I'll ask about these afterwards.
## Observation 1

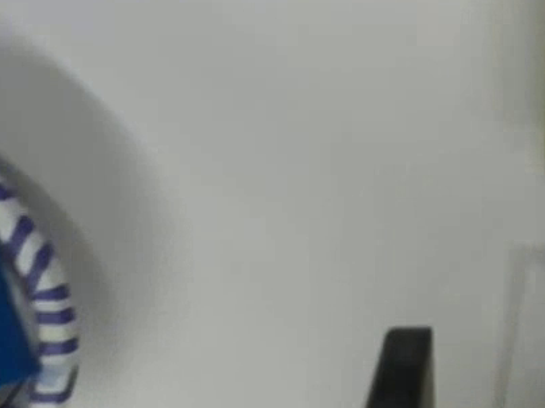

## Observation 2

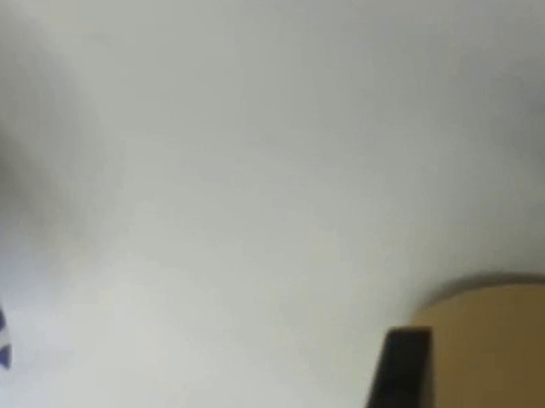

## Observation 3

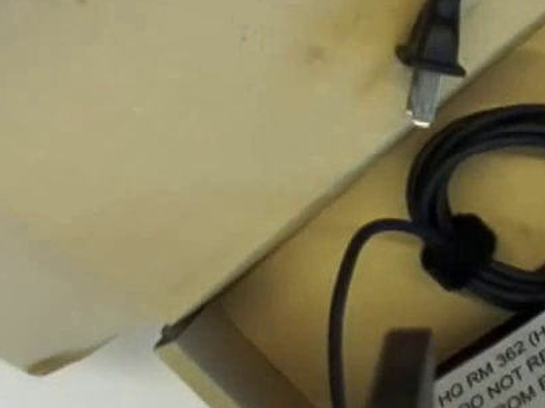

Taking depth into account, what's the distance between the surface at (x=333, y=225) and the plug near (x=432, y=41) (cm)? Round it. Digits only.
10
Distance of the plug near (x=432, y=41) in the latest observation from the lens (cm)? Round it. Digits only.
27
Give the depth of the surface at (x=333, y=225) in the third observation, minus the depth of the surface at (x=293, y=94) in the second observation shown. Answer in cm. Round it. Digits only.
13
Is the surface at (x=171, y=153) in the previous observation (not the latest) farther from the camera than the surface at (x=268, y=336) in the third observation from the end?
no
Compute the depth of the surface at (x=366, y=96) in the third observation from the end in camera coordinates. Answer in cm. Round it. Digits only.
32
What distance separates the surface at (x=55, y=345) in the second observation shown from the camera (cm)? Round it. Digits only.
33
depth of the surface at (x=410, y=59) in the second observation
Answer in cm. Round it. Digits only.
20
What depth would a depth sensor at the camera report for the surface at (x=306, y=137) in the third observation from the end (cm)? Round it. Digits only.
33
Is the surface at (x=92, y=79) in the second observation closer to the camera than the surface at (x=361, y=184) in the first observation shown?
yes
